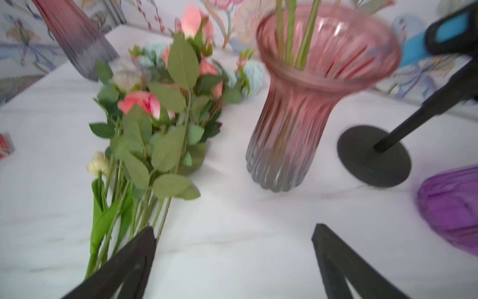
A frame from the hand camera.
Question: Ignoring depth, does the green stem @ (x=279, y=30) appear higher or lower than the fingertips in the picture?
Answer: higher

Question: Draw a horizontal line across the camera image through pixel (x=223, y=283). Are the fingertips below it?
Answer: no

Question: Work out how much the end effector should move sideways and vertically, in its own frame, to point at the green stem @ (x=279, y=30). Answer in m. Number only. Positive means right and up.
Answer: +0.037, +0.104

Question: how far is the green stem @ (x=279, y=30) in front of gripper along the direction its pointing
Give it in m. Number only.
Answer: 0.101

